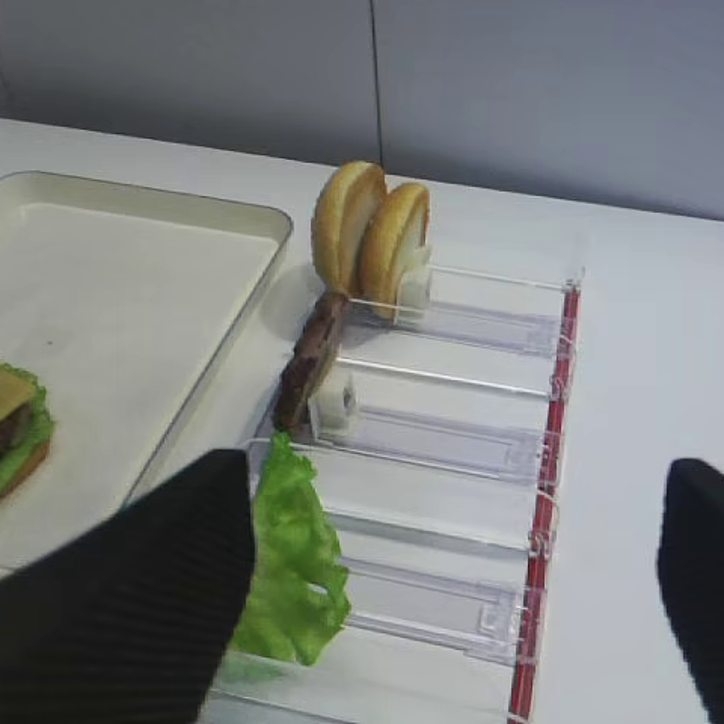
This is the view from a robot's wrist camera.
the red strip lateral displacement from the gripper axis (centimetres): 2.8 right
distance from camera to the red strip (centimetres): 36.2
the bun seen at column 353, row 192 lateral offset from the gripper axis (centimetres): 7.0 left
remaining TCP advance to the bun seen at column 353, row 192 (centimetres): 37.0
vertical fingertip jog to the red strip in wrist frame (centimetres): 22.6 down
